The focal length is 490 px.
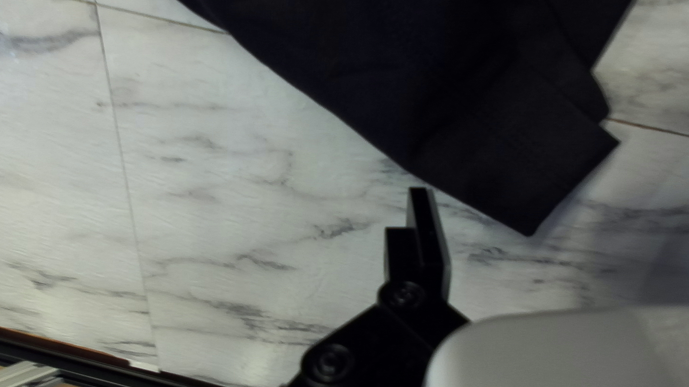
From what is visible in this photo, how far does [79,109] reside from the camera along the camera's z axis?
0.246 meters

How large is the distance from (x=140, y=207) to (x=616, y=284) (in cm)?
25.5

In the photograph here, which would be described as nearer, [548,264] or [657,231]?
[657,231]

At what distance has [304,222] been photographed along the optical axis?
261mm

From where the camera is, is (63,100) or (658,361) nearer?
(658,361)

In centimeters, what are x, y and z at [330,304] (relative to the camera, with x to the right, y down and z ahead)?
(-0.8, 6.6, 29.6)

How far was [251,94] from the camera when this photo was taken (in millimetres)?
222

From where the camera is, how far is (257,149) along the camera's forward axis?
239 millimetres

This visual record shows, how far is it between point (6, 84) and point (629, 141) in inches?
11.28

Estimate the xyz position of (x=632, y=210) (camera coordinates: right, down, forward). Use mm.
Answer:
(129, 8, 217)

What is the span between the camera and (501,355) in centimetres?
7.2

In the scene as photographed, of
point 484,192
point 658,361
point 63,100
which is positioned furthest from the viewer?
point 63,100

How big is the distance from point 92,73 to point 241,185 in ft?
0.278

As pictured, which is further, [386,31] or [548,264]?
[548,264]

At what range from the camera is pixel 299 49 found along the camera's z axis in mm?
175

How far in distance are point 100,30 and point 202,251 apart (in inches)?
5.08

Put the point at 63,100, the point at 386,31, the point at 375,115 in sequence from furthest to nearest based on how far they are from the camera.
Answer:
1. the point at 63,100
2. the point at 375,115
3. the point at 386,31

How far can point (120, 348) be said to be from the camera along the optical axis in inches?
14.67

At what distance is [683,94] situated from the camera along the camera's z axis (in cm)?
18.4

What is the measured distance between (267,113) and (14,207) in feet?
0.598

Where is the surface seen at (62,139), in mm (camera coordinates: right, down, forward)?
(-145, -28, 259)

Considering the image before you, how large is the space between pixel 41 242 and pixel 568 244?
30.9 centimetres

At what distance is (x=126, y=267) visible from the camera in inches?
12.34
